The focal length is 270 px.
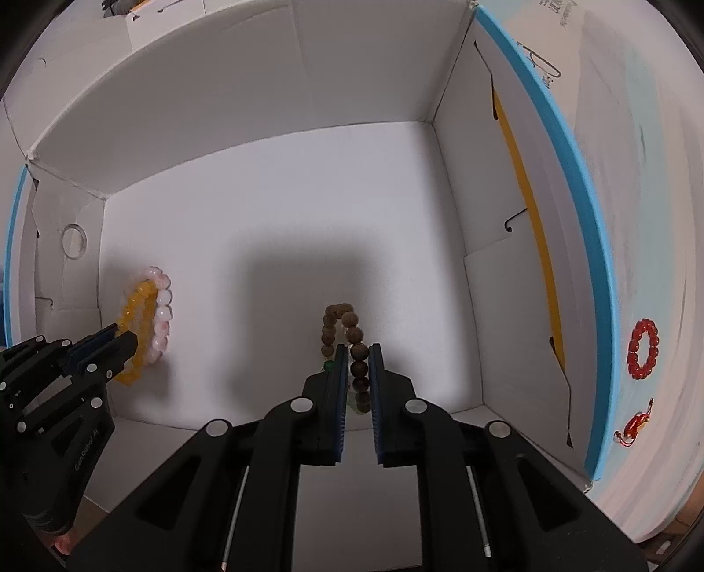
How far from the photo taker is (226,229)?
17.3 cm

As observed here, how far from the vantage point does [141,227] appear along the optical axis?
0.173 metres

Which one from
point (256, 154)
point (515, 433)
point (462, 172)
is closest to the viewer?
point (515, 433)

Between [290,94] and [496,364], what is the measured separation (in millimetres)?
214

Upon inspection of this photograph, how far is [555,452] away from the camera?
7.8 cm

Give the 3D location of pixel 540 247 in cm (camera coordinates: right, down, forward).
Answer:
(7.3, -1.5, 9.0)

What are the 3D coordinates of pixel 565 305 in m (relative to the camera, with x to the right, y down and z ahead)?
(0.076, 0.007, 0.078)

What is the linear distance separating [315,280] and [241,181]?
0.094 meters

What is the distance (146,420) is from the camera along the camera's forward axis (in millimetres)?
162

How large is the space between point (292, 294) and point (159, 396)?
147 millimetres

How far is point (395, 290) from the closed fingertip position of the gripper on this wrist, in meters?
0.058

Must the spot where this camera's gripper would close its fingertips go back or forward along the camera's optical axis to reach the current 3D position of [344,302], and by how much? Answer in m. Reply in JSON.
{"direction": "forward", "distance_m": 0.041}

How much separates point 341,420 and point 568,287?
0.090 meters

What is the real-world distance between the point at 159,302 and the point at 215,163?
11.7cm

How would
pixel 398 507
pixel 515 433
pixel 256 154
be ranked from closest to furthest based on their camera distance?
pixel 515 433, pixel 398 507, pixel 256 154

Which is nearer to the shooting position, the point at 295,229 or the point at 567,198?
the point at 567,198

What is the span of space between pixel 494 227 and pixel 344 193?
9.9 cm

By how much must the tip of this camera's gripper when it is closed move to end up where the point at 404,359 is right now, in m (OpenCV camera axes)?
(0.028, 0.010, 0.038)

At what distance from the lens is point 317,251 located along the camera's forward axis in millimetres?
172

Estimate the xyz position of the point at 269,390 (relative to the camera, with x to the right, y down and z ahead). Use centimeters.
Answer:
(-6.0, 7.0, 16.5)

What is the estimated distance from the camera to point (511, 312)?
0.402 feet

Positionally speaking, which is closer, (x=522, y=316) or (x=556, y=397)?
(x=556, y=397)

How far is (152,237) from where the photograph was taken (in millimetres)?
173

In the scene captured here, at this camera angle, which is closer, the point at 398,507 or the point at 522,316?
the point at 398,507

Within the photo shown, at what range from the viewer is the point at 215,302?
6.67 inches

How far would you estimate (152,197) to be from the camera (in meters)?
0.175

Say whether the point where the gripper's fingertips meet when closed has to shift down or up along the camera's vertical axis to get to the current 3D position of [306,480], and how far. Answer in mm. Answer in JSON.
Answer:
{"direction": "down", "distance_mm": 62}
